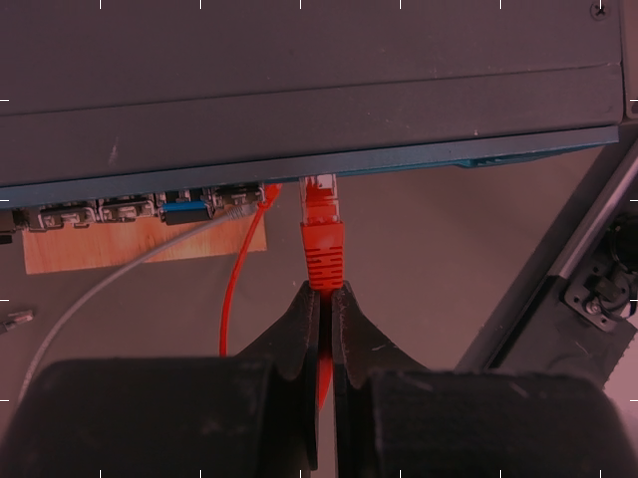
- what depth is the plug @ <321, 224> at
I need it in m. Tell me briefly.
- The plug @ <321, 224> sits about 0.120 m away.
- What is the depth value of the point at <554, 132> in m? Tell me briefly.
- The depth is 0.105 m.
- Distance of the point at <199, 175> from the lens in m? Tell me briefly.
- Roughly 0.095 m.
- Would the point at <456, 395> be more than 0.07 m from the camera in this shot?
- no
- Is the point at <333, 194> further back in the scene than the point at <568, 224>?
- no
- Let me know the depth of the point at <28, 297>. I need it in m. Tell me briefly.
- 0.366 m.
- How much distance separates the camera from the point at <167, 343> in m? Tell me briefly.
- Roughly 0.382 m from the viewpoint.
